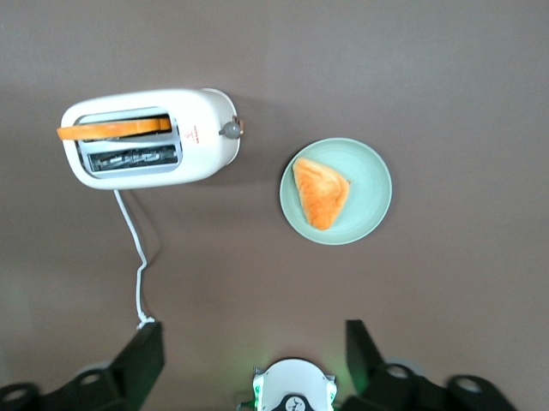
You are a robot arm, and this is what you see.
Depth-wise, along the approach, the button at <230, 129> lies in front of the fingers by 32.1 cm.
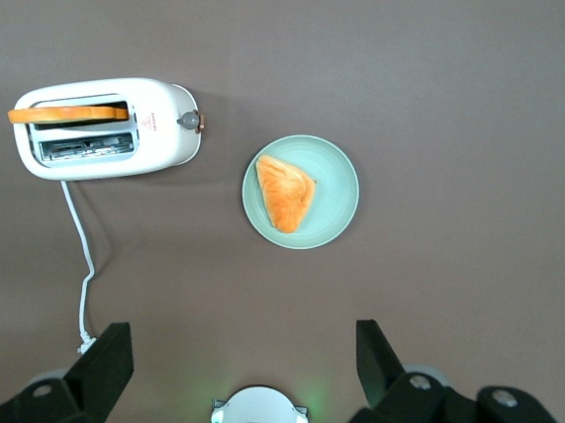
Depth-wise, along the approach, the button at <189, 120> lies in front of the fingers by 38.0 cm.
